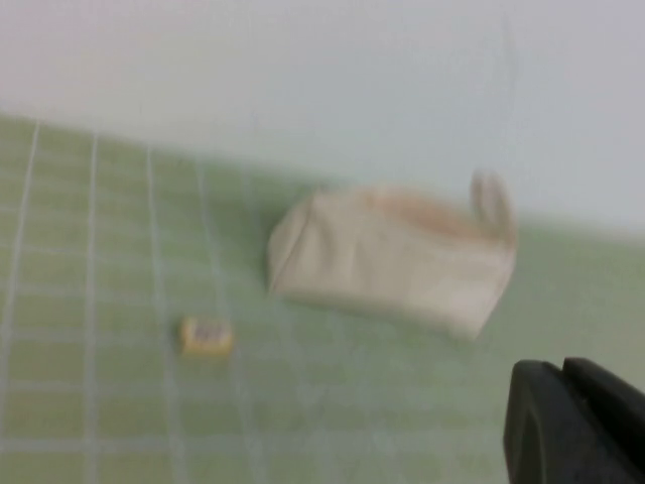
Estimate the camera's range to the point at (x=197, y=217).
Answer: 53.4 cm
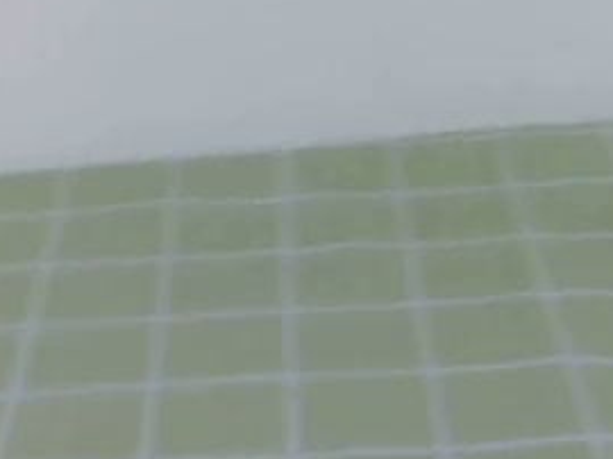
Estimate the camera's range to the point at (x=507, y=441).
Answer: 43.0 cm
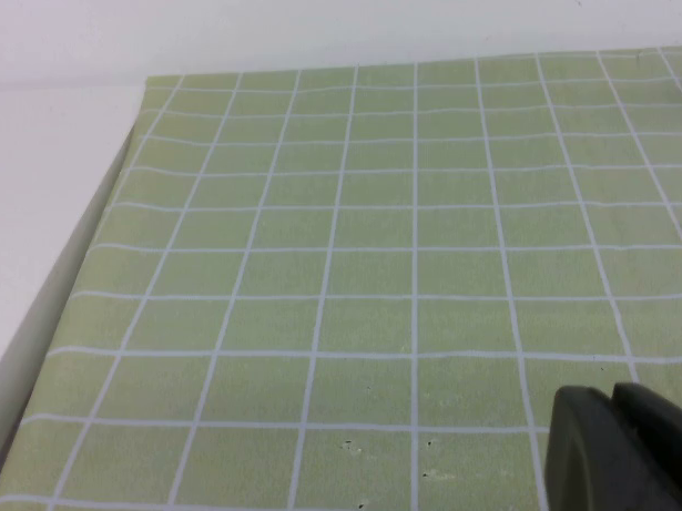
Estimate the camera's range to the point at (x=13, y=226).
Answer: 39.6 cm
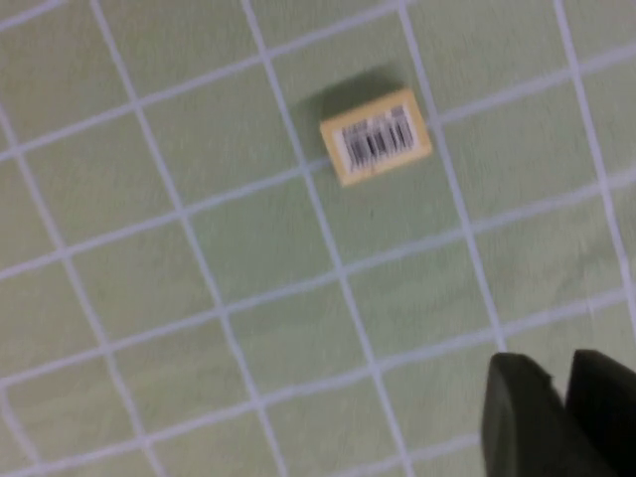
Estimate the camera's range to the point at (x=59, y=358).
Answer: 22.8 cm
